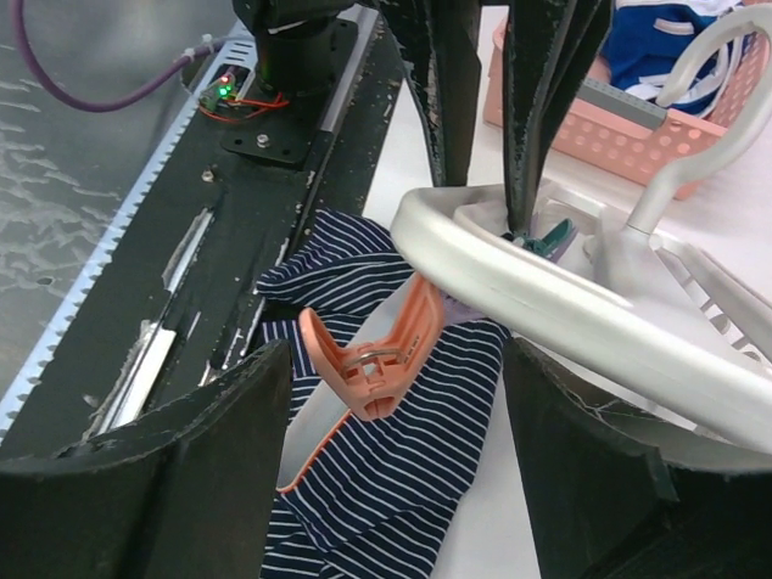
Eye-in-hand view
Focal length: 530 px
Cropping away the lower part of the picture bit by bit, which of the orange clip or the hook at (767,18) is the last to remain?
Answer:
the hook
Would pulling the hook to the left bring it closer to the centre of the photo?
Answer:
yes
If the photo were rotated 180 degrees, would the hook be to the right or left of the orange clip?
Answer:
left
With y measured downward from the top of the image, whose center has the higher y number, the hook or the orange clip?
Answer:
the orange clip
